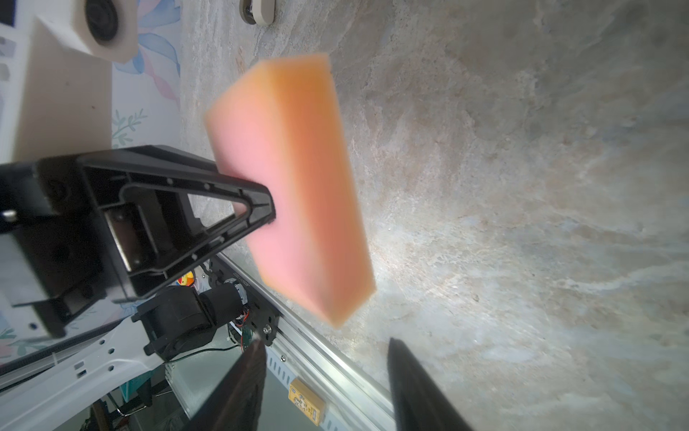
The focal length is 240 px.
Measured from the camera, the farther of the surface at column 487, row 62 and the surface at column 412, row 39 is the surface at column 412, row 39.
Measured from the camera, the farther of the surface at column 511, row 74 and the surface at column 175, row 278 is the surface at column 511, row 74.
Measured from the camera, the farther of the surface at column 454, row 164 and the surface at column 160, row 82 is the surface at column 160, row 82.
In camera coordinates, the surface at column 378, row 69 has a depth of 240 millimetres.
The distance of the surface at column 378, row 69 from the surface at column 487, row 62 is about 94 millimetres.
